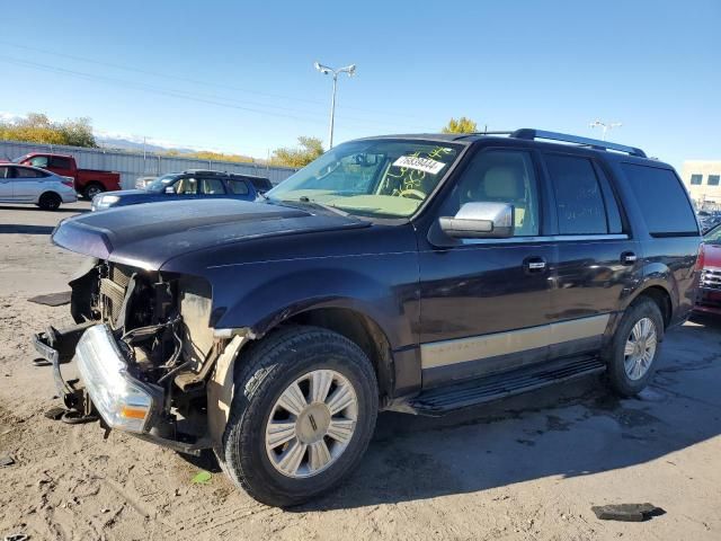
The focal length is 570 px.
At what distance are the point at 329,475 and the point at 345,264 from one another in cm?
111

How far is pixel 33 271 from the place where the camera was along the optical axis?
8336 millimetres

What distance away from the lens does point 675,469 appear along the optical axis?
3.75 m

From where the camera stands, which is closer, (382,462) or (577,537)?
(577,537)

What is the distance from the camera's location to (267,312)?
2.66m

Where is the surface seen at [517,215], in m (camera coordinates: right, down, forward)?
(1.09, -0.38, 3.97)

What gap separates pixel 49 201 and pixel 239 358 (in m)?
19.2

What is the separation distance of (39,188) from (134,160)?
15625 mm

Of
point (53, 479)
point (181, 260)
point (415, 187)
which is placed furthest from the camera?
point (415, 187)

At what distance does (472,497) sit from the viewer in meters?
3.19

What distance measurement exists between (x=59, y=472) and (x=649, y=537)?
10.3 ft

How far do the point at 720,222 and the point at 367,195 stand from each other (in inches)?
317

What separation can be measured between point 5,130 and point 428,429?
55.7 meters

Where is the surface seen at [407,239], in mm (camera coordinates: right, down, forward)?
(262, -174, 3221)

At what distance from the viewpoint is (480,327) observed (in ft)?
11.7

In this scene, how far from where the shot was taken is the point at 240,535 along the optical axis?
2691 mm

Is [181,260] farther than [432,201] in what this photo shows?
No

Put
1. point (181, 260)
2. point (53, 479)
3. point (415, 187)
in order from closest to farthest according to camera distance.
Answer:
point (181, 260) → point (53, 479) → point (415, 187)

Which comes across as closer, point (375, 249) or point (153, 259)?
point (153, 259)

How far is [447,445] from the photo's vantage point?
3797mm

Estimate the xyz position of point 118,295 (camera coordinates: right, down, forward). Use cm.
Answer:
(-133, 14, 315)

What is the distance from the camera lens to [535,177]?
408 centimetres

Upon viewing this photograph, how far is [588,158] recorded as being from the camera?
180 inches
